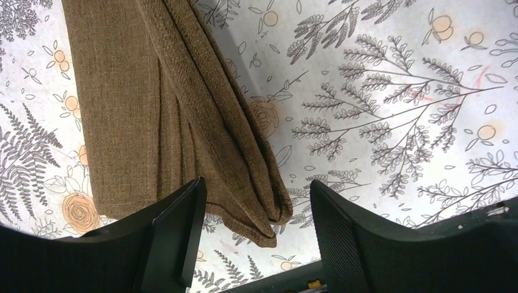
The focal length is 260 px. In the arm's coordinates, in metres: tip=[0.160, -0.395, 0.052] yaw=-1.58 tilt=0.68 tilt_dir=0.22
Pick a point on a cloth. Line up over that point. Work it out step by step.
Cloth: pixel (177, 135)
Going straight down, the gripper lands at: (261, 172)
Gap right in the image ≈ -0.063 m
Gap up in the image ≈ 0.020 m
Image right, in the arm's axes = (cos(yaw), sin(yaw)) = (cos(-1.58), sin(-1.58)) = (-0.009, -1.000)
Image up, in the arm's axes = (-sin(yaw), cos(yaw)) = (1.000, -0.009)
Move = gap right × image right + gap up × image up = -0.063 × (-0.009, -1.000) + 0.020 × (1.000, -0.009) = (0.021, 0.063) m
New position = tip + move = (0.160, -0.395) + (0.021, 0.063) = (0.181, -0.332) m
Length of the move = √(0.021² + 0.063²) = 0.066 m
Lined up to begin with (within 0.02 m)? 0.066 ≥ 0.02, so no
